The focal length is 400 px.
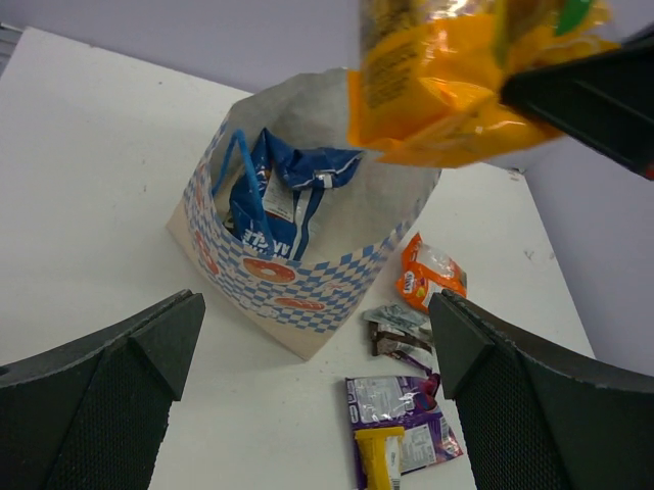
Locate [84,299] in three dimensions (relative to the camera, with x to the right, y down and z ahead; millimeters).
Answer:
(-300, 62, 474)

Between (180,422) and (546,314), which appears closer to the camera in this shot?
(180,422)

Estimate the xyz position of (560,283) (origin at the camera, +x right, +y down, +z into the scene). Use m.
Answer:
(0.516, 0.080, 0.899)

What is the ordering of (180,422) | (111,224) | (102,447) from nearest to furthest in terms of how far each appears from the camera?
(102,447) < (180,422) < (111,224)

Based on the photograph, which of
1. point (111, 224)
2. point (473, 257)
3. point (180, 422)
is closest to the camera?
point (180, 422)

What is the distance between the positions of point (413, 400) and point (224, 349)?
26.8 centimetres

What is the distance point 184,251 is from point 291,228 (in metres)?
0.17

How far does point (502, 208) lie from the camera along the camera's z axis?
3.086 ft

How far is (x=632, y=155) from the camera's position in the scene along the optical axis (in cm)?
21.4

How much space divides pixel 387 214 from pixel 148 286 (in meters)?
0.33

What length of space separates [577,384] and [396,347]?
1.802 ft

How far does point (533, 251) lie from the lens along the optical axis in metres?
0.92

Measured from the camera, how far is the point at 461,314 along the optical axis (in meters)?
0.11

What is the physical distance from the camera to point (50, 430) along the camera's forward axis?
8.0 centimetres

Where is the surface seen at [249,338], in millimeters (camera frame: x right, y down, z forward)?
(-113, 122, 537)

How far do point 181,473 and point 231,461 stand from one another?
0.180ft

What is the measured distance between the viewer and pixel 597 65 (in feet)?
0.68

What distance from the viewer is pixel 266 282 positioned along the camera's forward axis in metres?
0.41

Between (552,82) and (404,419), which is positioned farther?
(404,419)

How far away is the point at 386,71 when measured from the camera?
205 millimetres

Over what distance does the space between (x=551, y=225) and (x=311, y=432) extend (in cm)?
82.4

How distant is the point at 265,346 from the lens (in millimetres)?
542

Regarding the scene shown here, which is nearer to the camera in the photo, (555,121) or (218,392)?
(555,121)
